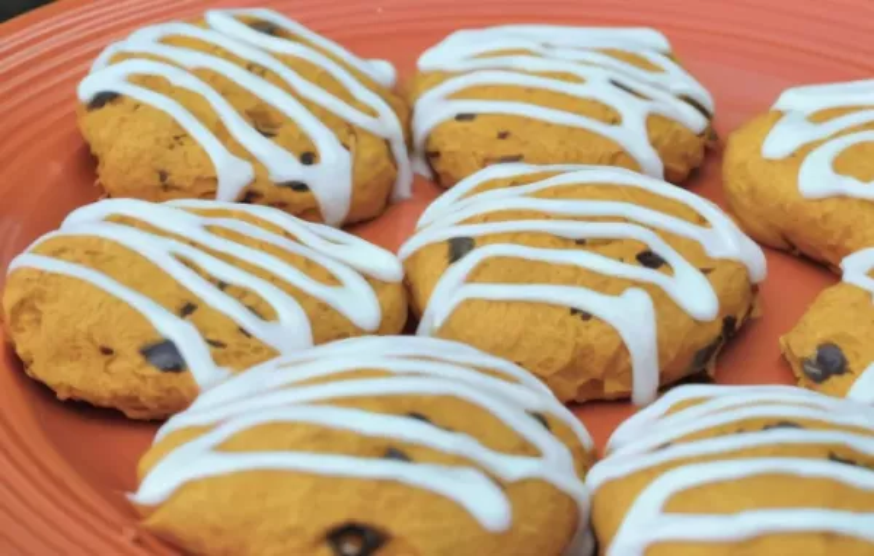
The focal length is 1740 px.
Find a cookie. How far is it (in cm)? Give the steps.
Pixel: (583, 275)
Endpoints: (399, 252), (755, 302)
Apparent size = sqrt((755 - 399)^2 + (302 - 252)^2) = 359 px
True size: about 6.2 cm
Distance = focal length * true size / apparent size = 1740 * 6.2 / 359 = 30.1 cm
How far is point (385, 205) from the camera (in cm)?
34.6
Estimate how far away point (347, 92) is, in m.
0.342
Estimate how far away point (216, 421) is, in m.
0.262
